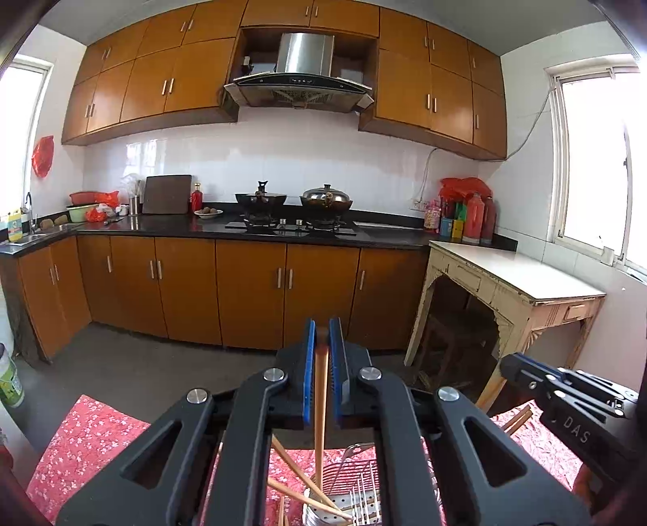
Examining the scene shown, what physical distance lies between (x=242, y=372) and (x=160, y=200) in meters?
1.32

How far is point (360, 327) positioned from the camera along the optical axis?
142.2 centimetres

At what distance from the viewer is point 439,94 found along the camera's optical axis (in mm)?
1226

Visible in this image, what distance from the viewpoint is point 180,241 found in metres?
1.16

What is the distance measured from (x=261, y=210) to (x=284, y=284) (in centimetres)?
44.2

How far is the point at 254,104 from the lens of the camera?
1424 mm

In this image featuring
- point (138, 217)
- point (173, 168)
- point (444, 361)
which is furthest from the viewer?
point (173, 168)

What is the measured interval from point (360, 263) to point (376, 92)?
103.7cm

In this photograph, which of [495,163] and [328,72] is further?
[495,163]

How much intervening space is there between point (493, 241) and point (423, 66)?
1.36 m

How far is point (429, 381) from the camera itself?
3.864ft

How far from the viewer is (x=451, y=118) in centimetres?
128.3

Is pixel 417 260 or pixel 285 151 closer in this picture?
pixel 417 260

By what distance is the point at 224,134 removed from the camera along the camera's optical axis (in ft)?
4.97

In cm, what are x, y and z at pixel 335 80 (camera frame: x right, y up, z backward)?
(6.7, 99.7, -109.7)

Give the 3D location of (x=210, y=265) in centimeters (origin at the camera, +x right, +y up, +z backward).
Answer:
(-59.0, -1.1, -121.2)

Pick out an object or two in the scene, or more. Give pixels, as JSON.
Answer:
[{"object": "chopstick", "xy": [320, 409]}]

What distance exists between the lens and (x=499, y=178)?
1519 millimetres
